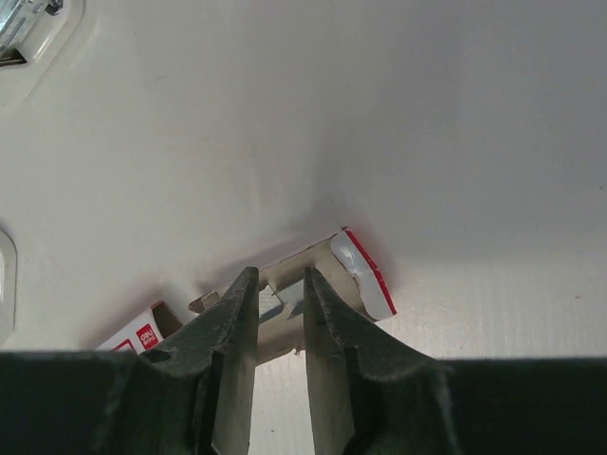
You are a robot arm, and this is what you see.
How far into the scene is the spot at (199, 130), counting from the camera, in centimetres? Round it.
16
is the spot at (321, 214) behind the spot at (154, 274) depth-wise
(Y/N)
N
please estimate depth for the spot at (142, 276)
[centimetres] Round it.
19
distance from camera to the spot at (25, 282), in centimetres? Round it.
21
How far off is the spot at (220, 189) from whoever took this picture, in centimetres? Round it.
17
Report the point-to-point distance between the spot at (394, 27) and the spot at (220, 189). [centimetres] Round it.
9
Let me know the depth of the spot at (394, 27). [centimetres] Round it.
14
